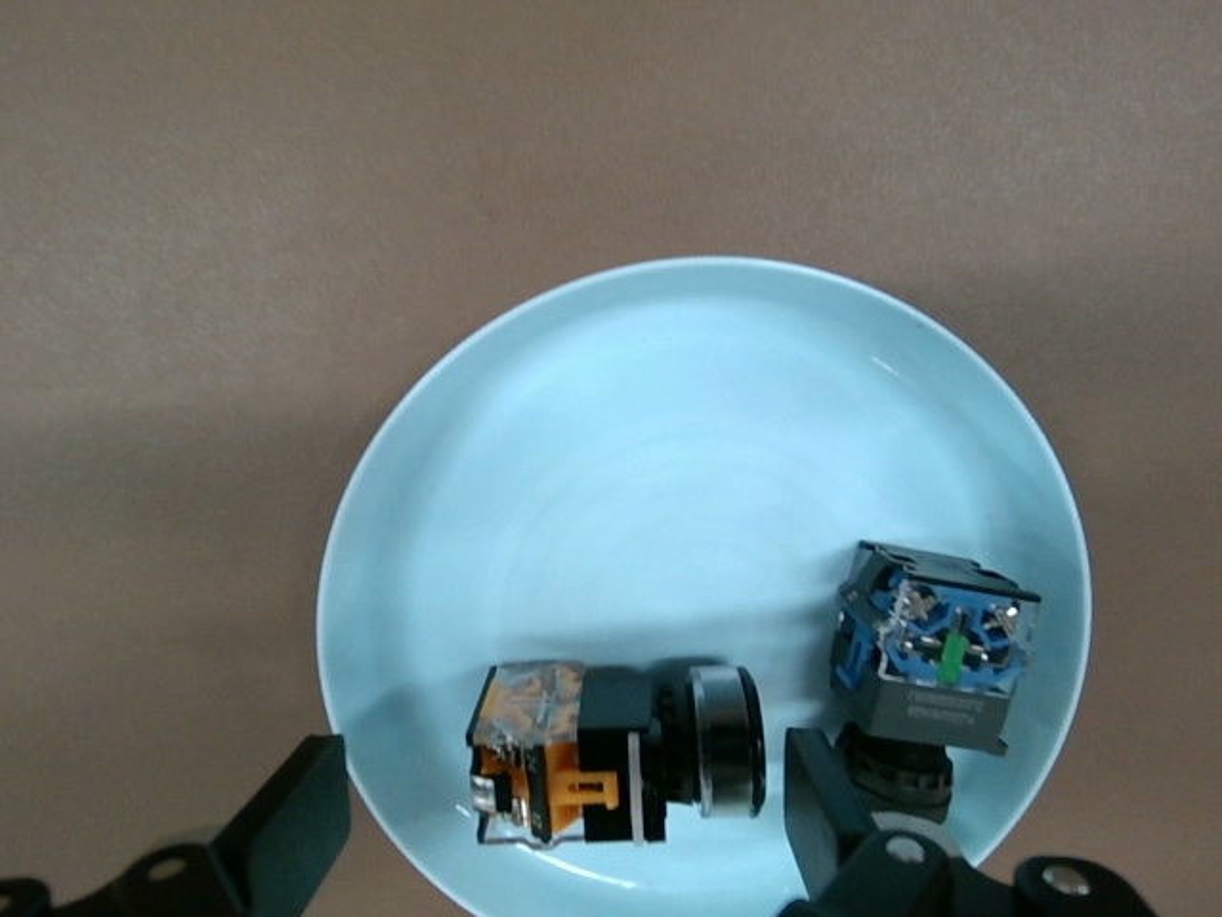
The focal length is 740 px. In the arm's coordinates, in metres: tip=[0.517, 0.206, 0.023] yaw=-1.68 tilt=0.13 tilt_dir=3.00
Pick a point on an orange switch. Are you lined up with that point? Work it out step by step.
Orange switch: pixel (594, 755)
Where the gripper would land: (570, 746)
Error right in the picture ≈ 0.005 m
Error up in the picture ≈ -0.001 m
Picture right, in the arm's axes = (cos(yaw), sin(yaw)) = (cos(-1.68), sin(-1.68)) = (-0.109, -0.994)
Picture up, in the arm's axes = (-sin(yaw), cos(yaw)) = (0.994, -0.109)
Move = error right × picture right + error up × picture up = 0.005 × (-0.109, -0.994) + (-0.001) × (0.994, -0.109) = (-0.002, -0.005) m
New position = tip + move = (0.517, 0.206) + (-0.002, -0.005) = (0.515, 0.201) m
Length of the move = √((-0.002)² + (-0.005)²) = 0.005 m
Lined up (within 0.02 m)? 0.005 < 0.02, so yes
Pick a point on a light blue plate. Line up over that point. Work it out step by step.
Light blue plate: pixel (669, 440)
Where the gripper would land: (570, 746)
Error right in the picture ≈ 0.024 m
Error up in the picture ≈ 0.062 m
Picture right, in the arm's axes = (cos(yaw), sin(yaw)) = (cos(-1.68), sin(-1.68)) = (-0.109, -0.994)
Picture up, in the arm's axes = (-sin(yaw), cos(yaw)) = (0.994, -0.109)
Move = error right × picture right + error up × picture up = 0.024 × (-0.109, -0.994) + 0.062 × (0.994, -0.109) = (0.059, -0.031) m
New position = tip + move = (0.517, 0.206) + (0.059, -0.031) = (0.576, 0.175) m
Length of the move = √(0.059² + (-0.031)²) = 0.067 m
Lined up to begin with (within 0.02 m)? 0.067 ≥ 0.02, so no
